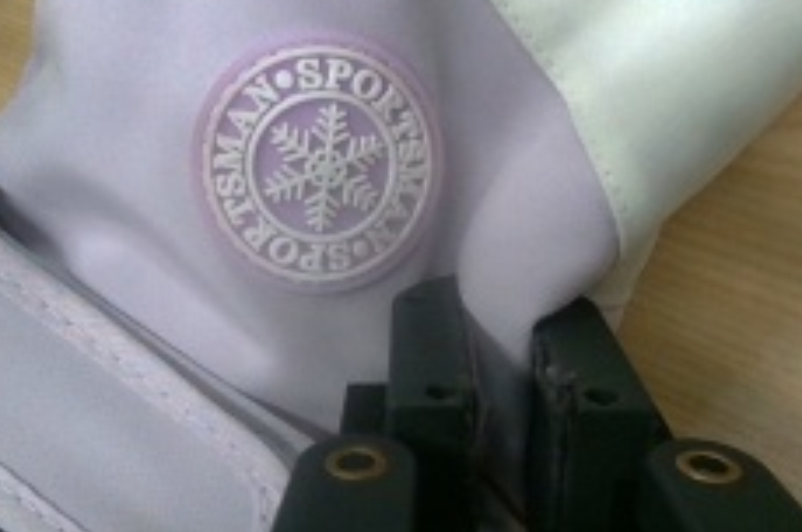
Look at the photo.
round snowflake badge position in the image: <316, 159>
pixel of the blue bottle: Not found.
